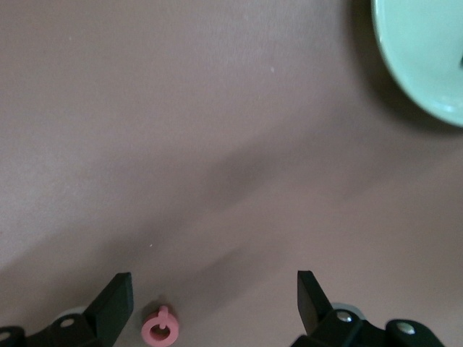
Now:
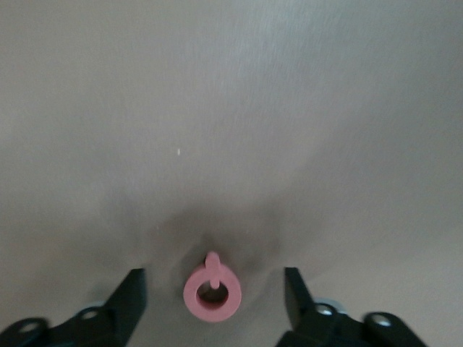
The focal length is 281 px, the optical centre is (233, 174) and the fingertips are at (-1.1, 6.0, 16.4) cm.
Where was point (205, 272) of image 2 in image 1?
[157, 319]
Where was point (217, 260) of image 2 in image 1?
[166, 312]
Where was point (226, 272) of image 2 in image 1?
[171, 320]
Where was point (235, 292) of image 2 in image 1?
[174, 333]
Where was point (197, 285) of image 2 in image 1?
[151, 325]
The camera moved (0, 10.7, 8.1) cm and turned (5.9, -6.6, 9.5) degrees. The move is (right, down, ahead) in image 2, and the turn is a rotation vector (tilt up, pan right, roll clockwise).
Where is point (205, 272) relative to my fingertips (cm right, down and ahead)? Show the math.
Same point in image 1: (157, 319)
Lens distortion: small
With the camera's turn undone = (157, 319) rotated by (-5.9, 6.6, -9.5) degrees = (215, 363)
Disparity in y = 363 - 272 = 91 px
Pixels from centre = 363 - 174 = 189 px
Depth = (focal length * move down - pixels from centre * move ahead) / disparity = (281 * 10.7 - 189 * 8.1) / 91 = (3006.7 - 1530.9) / 91 = 1475.8 / 91 = 16.2 cm
Right of the camera = (x - centre x) * depth / focal length = (205 - 233) * 16.2 / 281 = -1.6 cm
Down from the camera = (y - centre y) * depth / focal length = (272 - 174) * 16.2 / 281 = 5.6 cm
From the fingertips = (right, down, depth) - fingertips = (-1.6, 5.6, 16.2) - (-1.1, 6.0, 16.4) = (-0.5, -0.4, -0.2) cm
Between the fingers? yes
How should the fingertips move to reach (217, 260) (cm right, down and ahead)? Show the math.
Same point in image 1: (166, 312)
Lens distortion: small
With the camera's turn undone = (166, 312) rotated by (-5.9, 6.6, -9.5) degrees = (223, 354)
Disparity in y = 354 - 260 = 94 px
Pixels from centre = 354 - 174 = 180 px
Depth = (focal length * move down - pixels from centre * move ahead) / disparity = (281 * 10.7 - 180 * 8.1) / 94 = (3006.7 - 1458) / 94 = 1548.7 / 94 = 16.5 cm
Right of the camera = (x - centre x) * depth / focal length = (217 - 233) * 16.5 / 281 = -0.9 cm
Down from the camera = (y - centre y) * depth / focal length = (260 - 174) * 16.5 / 281 = 5.0 cm
From the fingertips = (right, down, depth) - fingertips = (-0.9, 5.0, 16.5) - (-1.1, 6.0, 16.4) = (0.2, -1.0, 0.1) cm
Between the fingers? yes
